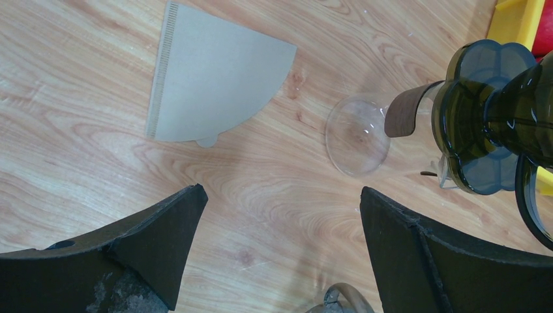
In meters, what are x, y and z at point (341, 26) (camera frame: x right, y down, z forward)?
(0.061, -0.137, 0.289)

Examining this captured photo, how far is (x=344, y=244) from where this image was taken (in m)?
0.295

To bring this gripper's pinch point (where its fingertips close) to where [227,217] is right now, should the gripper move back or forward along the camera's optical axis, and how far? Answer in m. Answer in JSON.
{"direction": "forward", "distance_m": 0.101}

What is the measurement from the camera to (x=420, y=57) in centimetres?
32.8

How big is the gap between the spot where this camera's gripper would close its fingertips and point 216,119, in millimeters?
122

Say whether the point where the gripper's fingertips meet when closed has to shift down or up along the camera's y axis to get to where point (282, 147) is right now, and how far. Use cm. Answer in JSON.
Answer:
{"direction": "up", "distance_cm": 2.9}

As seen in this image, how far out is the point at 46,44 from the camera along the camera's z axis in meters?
0.201

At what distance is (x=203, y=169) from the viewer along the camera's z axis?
0.242 metres

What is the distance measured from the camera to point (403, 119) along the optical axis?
0.195 m

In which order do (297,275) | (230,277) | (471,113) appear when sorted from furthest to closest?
(297,275) → (230,277) → (471,113)

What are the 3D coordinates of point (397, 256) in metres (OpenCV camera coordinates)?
(0.042, 0.036, 0.103)

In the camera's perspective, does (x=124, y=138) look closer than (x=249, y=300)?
Yes

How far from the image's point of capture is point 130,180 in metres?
0.222

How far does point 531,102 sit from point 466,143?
0.037 meters

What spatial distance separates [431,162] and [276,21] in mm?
184

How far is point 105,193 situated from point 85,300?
0.588ft

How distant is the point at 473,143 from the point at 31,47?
29.8cm

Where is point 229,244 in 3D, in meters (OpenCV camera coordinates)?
(-0.046, 0.076, 0.252)

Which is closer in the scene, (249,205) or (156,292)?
(156,292)

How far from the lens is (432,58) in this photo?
33.5cm

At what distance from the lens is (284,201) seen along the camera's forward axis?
0.886 feet

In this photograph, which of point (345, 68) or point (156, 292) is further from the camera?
point (345, 68)

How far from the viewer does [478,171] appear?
0.534 ft

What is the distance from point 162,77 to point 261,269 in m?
0.190

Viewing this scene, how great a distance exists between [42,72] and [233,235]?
0.191m

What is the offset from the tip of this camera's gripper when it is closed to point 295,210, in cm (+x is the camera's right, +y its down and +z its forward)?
(1.5, 3.3, 12.5)

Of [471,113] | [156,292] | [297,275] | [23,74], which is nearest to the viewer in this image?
[156,292]
